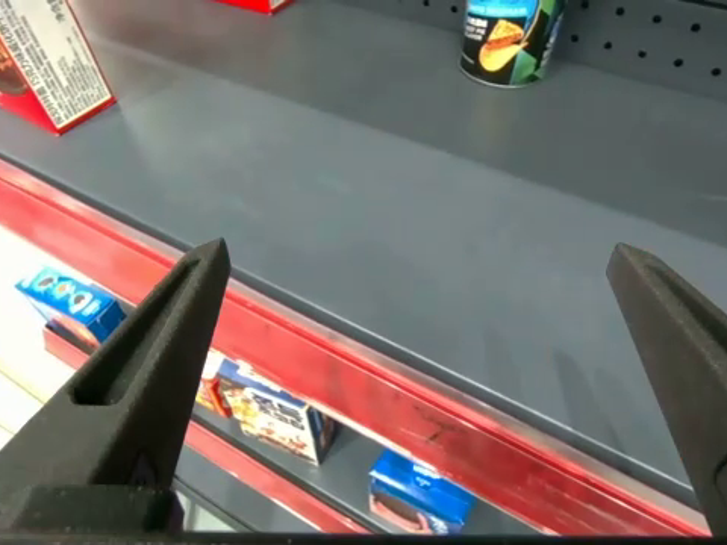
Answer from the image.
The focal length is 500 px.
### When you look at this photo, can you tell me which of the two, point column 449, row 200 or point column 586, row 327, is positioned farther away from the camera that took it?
point column 449, row 200

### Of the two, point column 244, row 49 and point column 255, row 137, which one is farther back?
point column 244, row 49

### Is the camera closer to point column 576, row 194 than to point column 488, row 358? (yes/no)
no

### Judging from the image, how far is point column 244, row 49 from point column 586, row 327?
0.336 m

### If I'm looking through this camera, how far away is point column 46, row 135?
0.339 m

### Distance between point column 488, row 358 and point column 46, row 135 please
0.320 m

